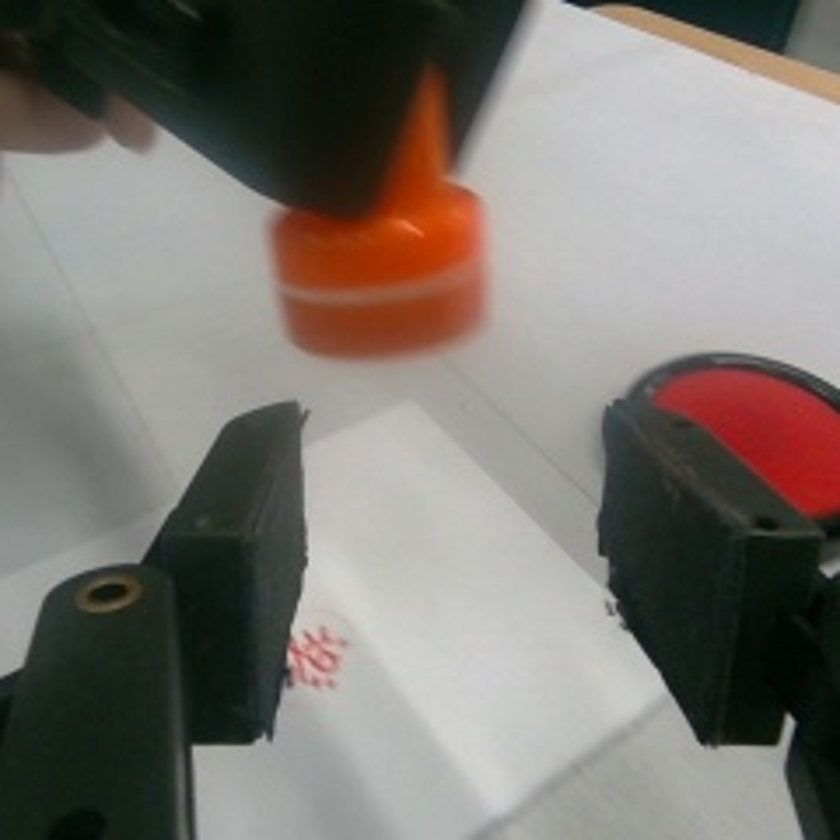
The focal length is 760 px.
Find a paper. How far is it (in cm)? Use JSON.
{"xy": [474, 673], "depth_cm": 16.3}
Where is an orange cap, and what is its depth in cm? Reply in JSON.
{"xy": [379, 274], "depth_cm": 8.3}
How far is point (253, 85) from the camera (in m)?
0.072
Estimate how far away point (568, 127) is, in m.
0.370
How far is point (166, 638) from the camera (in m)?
0.064
